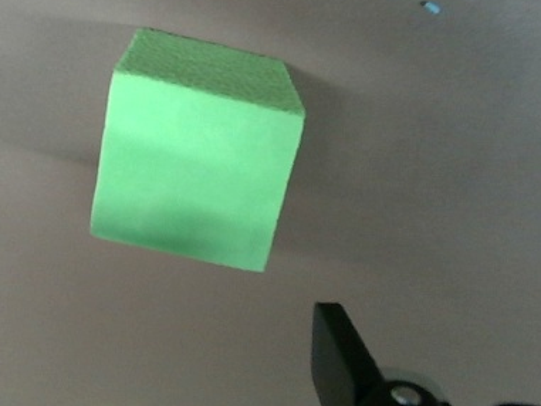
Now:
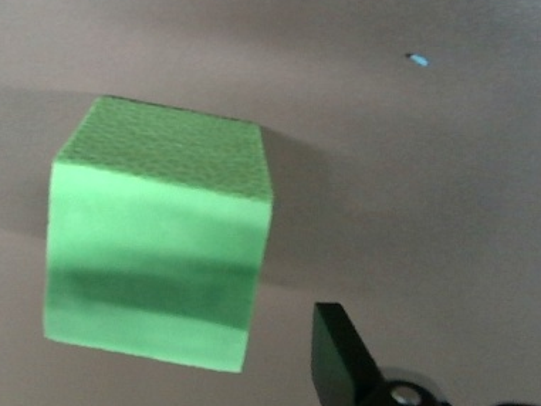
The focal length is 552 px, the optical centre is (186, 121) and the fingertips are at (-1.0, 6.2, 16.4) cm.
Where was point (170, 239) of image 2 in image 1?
[212, 145]
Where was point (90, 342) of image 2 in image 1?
[131, 240]
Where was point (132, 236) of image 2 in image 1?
[178, 142]
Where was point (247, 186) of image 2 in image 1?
[283, 103]
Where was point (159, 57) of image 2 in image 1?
out of view
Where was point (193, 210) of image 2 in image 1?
[235, 120]
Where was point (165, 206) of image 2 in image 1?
[210, 115]
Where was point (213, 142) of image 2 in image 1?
[247, 70]
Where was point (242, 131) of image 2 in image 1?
[270, 64]
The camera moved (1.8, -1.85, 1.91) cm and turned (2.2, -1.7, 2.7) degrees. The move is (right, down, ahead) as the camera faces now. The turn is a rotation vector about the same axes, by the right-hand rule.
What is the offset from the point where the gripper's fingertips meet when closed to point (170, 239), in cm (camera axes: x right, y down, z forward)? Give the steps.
Match in image 1: (212, 145)
Lens distortion: small
Without the rotation = (212, 145) rotated by (-2.2, 1.7, -2.7) degrees = (230, 165)
Disparity in y = 165 − 239 = -74 px
Pixels from centre = 165 − 121 = 44 px
Depth = (focal length × move down − pixels from centre × move ahead) / disparity = (552 × (-1.85) − 44 × 1.91) / (-74) = (-1021.2 − 84.04) / (-74) = -1105.24 / (-74) = 14.9 cm
Right of the camera = (x − centre x) × depth / focal length = (170 − 186) × 14.9 / 552 = -0.4 cm
Down from the camera = (y − centre y) × depth / focal length = (239 − 121) × 14.9 / 552 = 3.2 cm
Offset = (right, down, depth) − fingertips = (-0.4, 3.2, 14.9) − (-1.0, 6.2, 16.4) = (0.6, -3.0, -1.5) cm
If I closed now, would that point be between the fingertips? no
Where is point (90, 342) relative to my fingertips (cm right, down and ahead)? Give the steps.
Match in image 1: (131, 240)
Lens distortion: small
Without the rotation = (131, 240) rotated by (-2.2, 1.7, -2.7) degrees = (153, 264)
Disparity in y = 264 − 342 = -78 px
Pixels from centre = 264 − 121 = 143 px
Depth = (focal length × move down − pixels from centre × move ahead) / disparity = (552 × (-1.85) − 143 × 1.91) / (-78) = (-1021.2 − 273.13) / (-78) = -1294.33 / (-78) = 16.6 cm
Right of the camera = (x − centre x) × depth / focal length = (90 − 186) × 16.6 / 552 = -2.9 cm
Down from the camera = (y − centre y) × depth / focal length = (342 − 121) × 16.6 / 552 = 6.6 cm
Offset = (right, down, depth) − fingertips = (-2.9, 6.6, 16.6) − (-1.0, 6.2, 16.4) = (-1.9, 0.4, 0.2) cm
If I closed now, would that point be between the fingertips? yes
